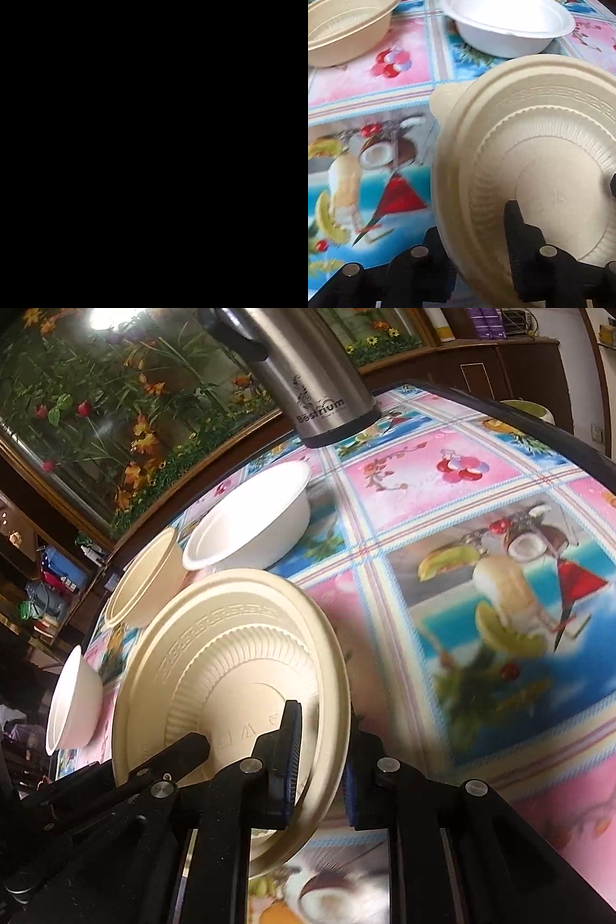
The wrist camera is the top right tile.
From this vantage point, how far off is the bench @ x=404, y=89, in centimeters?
18.0 centimeters.

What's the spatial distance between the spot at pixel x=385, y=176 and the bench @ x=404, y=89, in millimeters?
76 millimeters.

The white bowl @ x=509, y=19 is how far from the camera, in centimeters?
22.1 centimeters.

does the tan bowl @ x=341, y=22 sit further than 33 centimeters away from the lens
No.

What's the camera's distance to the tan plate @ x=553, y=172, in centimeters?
14.3 centimeters.

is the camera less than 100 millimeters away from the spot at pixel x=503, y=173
No.

